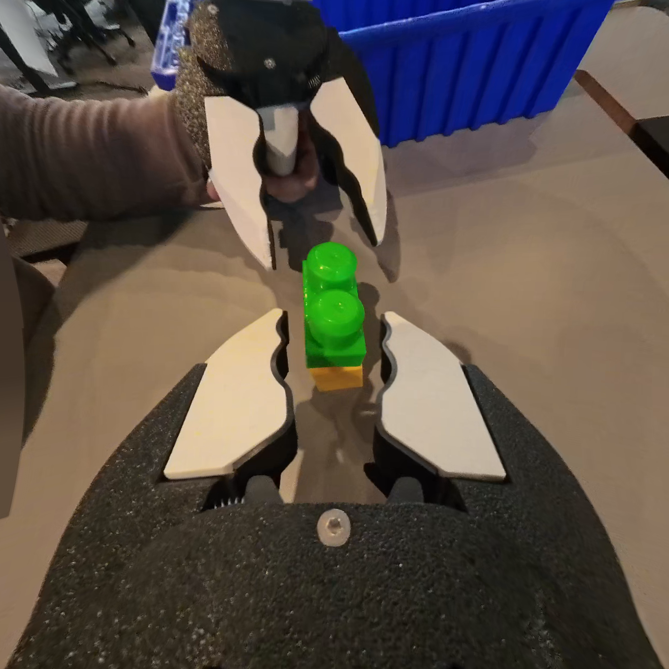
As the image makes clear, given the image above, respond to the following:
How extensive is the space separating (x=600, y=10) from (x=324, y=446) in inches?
17.01

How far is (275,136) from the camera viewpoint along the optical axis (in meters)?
0.181

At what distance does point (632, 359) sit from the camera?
0.619 ft

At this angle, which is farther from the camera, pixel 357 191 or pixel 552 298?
pixel 552 298

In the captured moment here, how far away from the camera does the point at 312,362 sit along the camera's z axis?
0.150m

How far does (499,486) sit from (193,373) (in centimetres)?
8.6

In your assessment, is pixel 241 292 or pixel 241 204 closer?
pixel 241 204

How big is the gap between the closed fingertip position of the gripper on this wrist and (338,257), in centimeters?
3.1

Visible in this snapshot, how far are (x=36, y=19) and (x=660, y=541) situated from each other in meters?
4.772

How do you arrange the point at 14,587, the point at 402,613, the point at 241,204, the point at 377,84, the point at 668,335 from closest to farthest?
the point at 402,613
the point at 241,204
the point at 14,587
the point at 668,335
the point at 377,84

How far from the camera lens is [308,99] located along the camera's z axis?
0.540ft

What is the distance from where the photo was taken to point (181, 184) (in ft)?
0.873

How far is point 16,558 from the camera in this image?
6.72 inches

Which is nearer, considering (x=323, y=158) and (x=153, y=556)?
(x=153, y=556)

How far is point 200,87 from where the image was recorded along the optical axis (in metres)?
0.146

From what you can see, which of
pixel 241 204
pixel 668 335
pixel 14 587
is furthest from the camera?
pixel 668 335

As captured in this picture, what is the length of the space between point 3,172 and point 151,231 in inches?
4.31

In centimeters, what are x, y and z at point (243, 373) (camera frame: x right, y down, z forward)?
(-2.9, 1.2, 8.8)

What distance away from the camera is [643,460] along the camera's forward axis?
162 millimetres

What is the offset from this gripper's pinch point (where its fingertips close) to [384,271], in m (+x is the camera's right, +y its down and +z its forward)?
(0.044, -0.044, 0.099)

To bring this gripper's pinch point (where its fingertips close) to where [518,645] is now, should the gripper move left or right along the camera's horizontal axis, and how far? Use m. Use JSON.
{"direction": "right", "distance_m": 0.025}

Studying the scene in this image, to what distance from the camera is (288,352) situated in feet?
0.708

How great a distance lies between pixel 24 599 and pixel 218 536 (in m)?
0.228

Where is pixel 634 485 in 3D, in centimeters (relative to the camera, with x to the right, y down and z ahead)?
(16.8, 8.5, 15.7)

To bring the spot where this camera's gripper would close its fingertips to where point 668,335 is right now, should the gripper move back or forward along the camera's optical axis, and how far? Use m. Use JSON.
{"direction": "forward", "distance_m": 0.050}

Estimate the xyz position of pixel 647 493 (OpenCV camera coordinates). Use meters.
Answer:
(0.173, 0.088, 0.155)

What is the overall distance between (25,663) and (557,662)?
7.0cm
